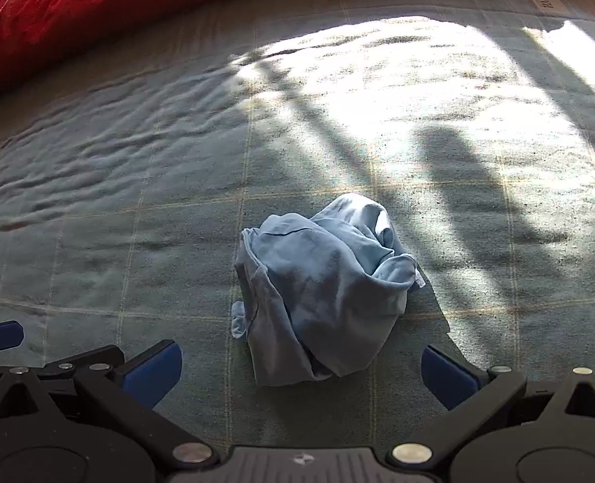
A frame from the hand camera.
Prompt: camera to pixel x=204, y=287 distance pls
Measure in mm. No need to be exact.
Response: 429

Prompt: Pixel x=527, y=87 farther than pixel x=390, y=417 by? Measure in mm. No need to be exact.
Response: 83

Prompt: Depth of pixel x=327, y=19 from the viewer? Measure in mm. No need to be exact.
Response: 539

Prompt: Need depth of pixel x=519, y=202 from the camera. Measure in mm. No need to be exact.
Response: 372

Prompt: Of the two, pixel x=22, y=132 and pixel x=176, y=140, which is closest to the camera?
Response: pixel x=176, y=140

